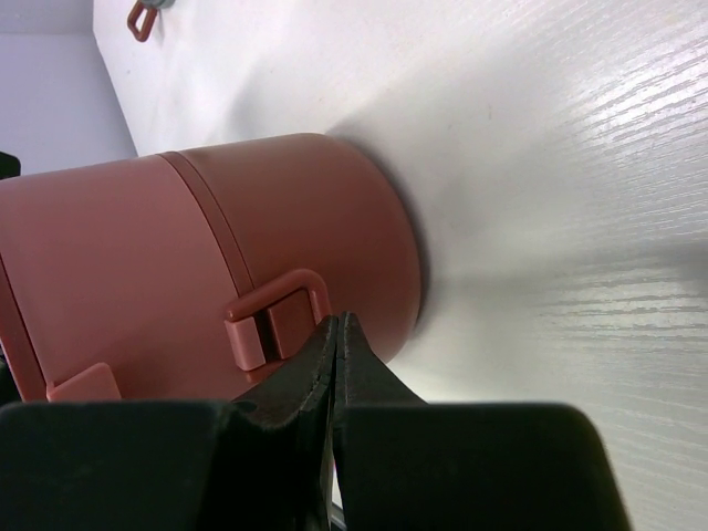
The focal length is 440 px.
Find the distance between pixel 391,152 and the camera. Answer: 21.8cm
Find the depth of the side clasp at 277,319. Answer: 15.8cm
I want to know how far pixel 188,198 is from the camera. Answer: 16.3cm
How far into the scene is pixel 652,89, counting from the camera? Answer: 12.1cm
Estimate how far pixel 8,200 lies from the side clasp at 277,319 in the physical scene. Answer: 9.5cm
